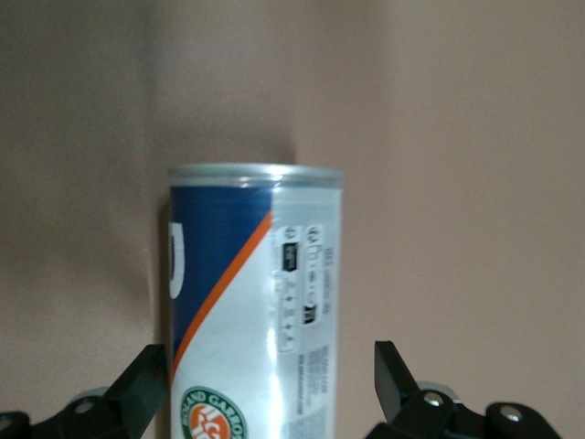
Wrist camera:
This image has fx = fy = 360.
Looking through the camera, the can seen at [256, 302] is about 12.6 centimetres away.
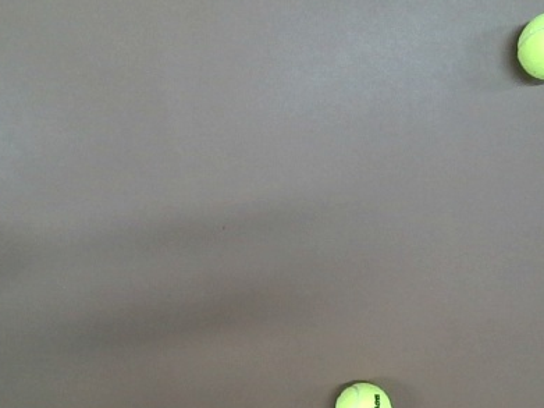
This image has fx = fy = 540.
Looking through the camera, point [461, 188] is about 60.8 centimetres away.
